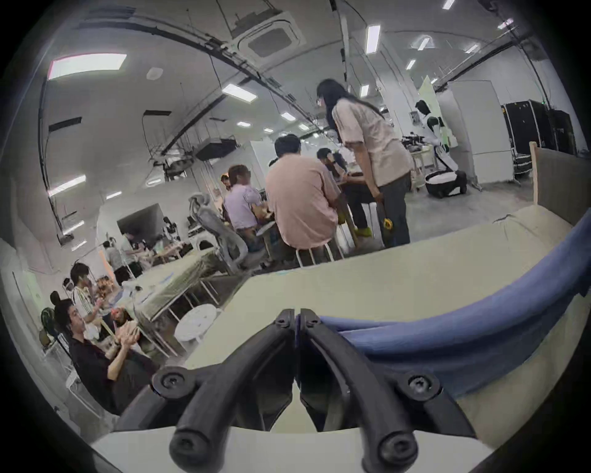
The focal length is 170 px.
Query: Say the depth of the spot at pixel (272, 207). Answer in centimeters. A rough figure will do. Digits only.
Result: 121
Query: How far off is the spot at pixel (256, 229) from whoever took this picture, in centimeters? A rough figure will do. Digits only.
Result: 150
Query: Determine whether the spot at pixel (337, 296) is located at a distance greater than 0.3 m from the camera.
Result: yes
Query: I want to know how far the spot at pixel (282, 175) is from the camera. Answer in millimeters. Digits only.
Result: 1090
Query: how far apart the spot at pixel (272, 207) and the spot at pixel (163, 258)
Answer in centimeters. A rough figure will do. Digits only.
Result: 256
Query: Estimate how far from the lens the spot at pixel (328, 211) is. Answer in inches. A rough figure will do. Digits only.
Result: 45
